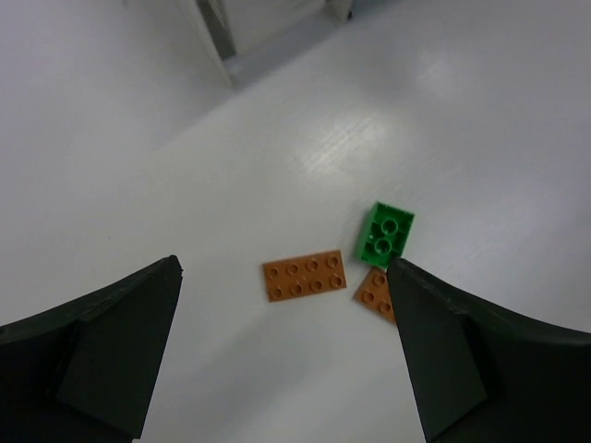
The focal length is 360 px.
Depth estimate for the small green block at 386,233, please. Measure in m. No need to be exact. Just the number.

0.28

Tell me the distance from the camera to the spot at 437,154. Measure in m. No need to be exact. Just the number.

0.30

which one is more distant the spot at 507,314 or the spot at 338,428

spot at 338,428

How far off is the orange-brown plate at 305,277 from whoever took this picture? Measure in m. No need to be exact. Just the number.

0.29

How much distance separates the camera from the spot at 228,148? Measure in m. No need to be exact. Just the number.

0.29

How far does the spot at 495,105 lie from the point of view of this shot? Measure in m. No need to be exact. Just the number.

0.30

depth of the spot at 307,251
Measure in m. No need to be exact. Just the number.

0.30

